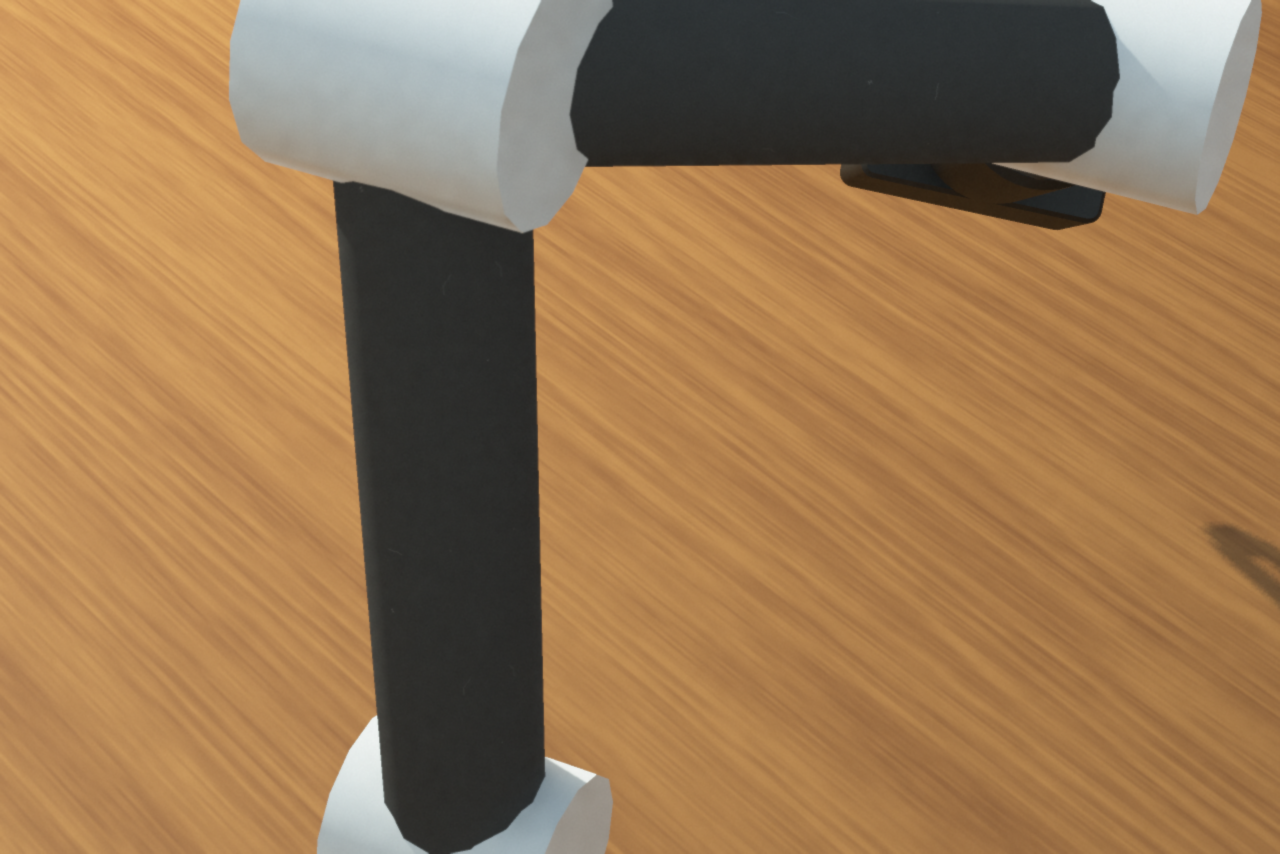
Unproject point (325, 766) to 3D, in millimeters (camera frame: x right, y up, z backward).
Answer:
(-118, -127, -962)

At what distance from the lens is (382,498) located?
67.7 centimetres

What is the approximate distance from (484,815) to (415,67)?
0.261m

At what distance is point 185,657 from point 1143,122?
0.466 meters

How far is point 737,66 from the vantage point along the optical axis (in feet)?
2.082

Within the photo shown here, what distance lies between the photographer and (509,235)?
62.7cm

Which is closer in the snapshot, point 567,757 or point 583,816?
point 583,816

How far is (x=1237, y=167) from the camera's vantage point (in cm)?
127.4

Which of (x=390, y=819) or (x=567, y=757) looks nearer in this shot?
(x=390, y=819)

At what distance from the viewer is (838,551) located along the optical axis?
3.464 feet

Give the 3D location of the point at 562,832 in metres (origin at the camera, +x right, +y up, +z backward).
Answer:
(-0.023, -0.121, -0.765)

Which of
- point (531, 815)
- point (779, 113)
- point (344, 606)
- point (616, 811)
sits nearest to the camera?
point (779, 113)

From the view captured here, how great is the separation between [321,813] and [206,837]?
0.139 ft

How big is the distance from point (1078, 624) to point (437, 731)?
37.7cm

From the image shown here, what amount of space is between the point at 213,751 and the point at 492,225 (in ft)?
1.333

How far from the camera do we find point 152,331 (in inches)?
45.75

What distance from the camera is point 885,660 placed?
1008 millimetres

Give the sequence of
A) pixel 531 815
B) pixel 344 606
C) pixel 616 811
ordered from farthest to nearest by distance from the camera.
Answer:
pixel 344 606 > pixel 616 811 > pixel 531 815

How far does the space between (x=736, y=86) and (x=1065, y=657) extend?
1.435 feet

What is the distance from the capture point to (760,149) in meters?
0.654

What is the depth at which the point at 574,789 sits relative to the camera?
768 millimetres

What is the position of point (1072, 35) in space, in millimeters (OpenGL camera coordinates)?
(118, 107, -701)
